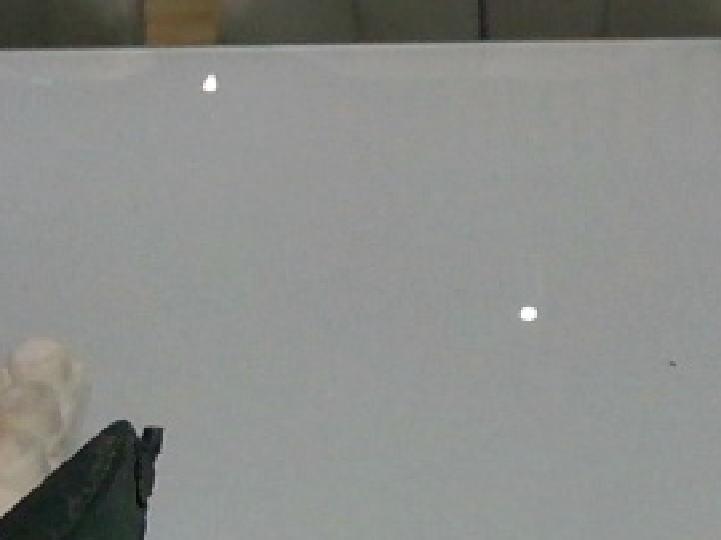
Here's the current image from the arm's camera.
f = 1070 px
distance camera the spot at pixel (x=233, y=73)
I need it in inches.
34.0

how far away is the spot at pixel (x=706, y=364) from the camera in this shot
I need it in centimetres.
51.5

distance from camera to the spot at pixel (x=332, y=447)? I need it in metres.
0.487

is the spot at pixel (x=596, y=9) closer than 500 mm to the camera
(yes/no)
No

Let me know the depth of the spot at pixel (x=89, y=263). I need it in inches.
24.9

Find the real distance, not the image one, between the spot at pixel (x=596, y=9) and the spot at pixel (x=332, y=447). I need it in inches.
22.5

